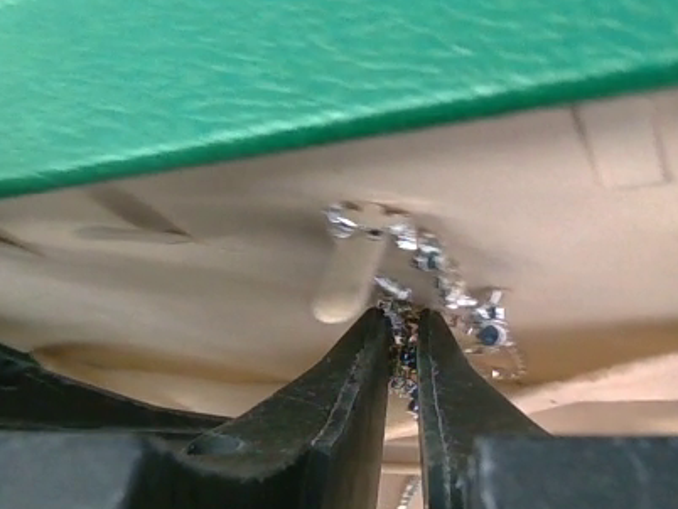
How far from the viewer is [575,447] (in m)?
0.03

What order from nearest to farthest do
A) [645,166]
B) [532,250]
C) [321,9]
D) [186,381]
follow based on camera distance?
[321,9], [645,166], [532,250], [186,381]

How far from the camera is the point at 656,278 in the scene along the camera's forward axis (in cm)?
11.6

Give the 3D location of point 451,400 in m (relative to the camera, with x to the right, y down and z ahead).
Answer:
(0.016, 0.020, 0.092)

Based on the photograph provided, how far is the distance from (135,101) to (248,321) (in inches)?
4.03

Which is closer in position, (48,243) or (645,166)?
(645,166)

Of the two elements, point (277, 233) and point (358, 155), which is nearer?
point (358, 155)

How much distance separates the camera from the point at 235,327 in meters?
0.17

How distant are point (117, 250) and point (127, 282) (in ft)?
0.06

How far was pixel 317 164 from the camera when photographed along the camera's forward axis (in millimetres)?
95

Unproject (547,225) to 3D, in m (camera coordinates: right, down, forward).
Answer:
(0.033, -0.005, 0.104)

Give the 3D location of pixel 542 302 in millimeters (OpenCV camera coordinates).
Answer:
(42, 10, 133)

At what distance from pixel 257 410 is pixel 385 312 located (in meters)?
0.05

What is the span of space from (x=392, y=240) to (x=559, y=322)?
0.174 ft

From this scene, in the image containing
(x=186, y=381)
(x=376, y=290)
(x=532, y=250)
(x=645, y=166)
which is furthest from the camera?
(x=186, y=381)

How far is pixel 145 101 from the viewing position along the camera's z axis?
2.46 inches

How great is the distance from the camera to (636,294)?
0.12 metres

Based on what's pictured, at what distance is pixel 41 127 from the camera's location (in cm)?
6.8

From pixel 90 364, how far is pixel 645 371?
0.518 feet

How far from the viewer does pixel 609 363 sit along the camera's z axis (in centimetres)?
16.1

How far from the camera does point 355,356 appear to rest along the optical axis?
11.5 centimetres

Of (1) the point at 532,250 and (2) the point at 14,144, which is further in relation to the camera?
(1) the point at 532,250

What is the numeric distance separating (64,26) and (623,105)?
0.06 m
